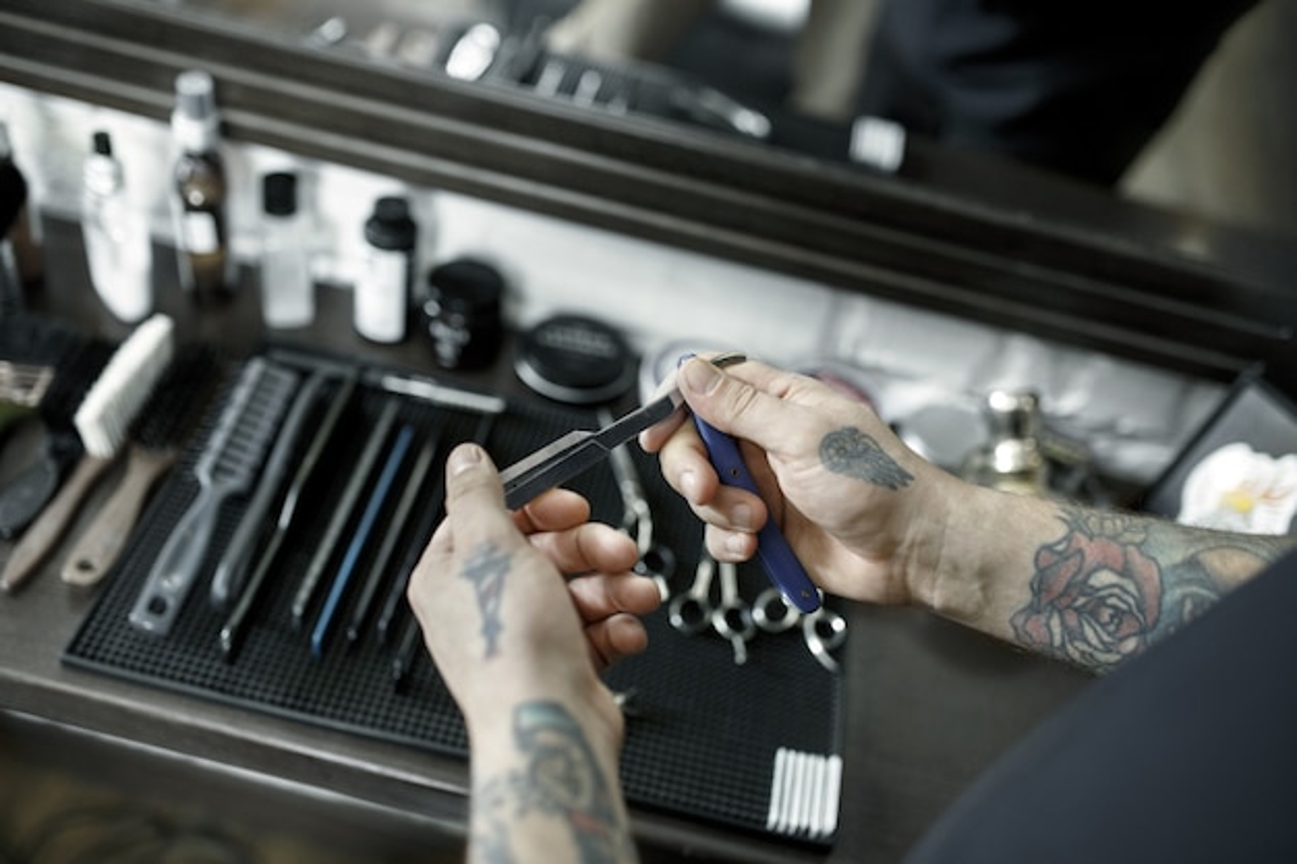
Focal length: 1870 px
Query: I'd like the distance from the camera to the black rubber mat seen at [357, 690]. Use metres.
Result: 1.036 m.
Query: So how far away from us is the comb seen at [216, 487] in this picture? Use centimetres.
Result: 109.7 cm.
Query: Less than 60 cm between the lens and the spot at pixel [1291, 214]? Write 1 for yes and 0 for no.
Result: 0
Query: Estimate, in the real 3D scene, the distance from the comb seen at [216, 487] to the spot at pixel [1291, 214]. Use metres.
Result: 0.658 m.
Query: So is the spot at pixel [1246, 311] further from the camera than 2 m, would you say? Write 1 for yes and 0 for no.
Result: 0
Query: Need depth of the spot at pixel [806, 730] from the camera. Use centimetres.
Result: 107.2 cm.
